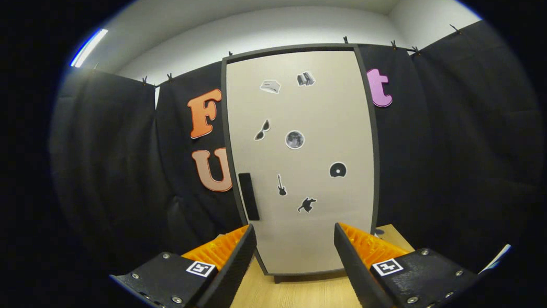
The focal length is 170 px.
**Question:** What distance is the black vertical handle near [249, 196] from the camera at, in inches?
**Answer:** 14.8 in.

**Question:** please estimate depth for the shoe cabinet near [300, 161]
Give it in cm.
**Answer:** 35.3 cm.

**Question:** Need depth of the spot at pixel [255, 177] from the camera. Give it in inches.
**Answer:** 14.7 in.

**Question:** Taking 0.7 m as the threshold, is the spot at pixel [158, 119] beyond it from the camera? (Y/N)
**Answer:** Y.

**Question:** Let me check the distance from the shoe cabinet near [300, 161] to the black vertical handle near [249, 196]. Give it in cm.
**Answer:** 14.7 cm.

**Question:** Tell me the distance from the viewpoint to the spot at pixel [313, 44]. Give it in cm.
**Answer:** 31.7 cm.

